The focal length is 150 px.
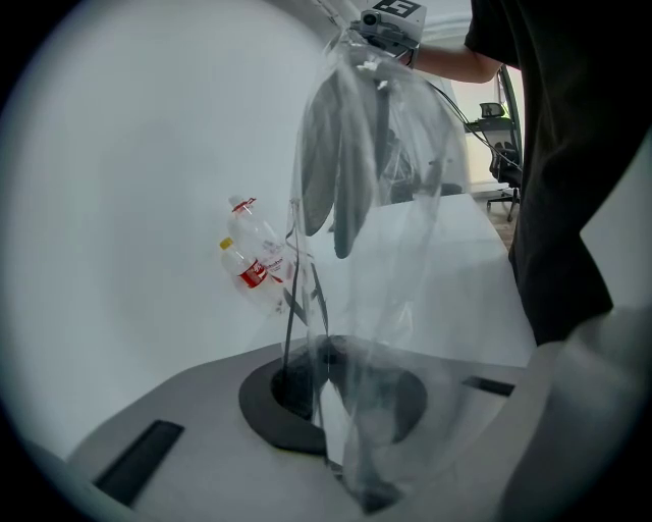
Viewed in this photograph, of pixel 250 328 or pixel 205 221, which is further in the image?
pixel 250 328

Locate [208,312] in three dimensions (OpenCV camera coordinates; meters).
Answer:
(-0.255, 0.112, 0.271)

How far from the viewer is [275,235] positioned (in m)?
0.43

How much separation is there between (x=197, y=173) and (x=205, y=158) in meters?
0.05

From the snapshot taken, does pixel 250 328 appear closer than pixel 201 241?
No

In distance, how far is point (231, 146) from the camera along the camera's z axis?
1.030 feet

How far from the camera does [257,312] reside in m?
0.37

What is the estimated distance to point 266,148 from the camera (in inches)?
16.00

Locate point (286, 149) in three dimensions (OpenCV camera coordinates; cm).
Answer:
(-14.7, -40.2, 47.7)

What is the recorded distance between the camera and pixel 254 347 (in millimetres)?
344

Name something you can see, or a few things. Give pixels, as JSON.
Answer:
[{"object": "plastic bag", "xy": [409, 254]}]

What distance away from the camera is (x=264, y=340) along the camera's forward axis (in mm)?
348

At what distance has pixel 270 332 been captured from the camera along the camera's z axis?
0.36 m

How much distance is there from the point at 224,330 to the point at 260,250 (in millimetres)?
213

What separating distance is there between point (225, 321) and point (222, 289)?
7.6 centimetres

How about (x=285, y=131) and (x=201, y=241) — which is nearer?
(x=201, y=241)

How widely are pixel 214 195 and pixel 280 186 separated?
0.22 meters

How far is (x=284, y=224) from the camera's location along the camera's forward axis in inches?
18.19
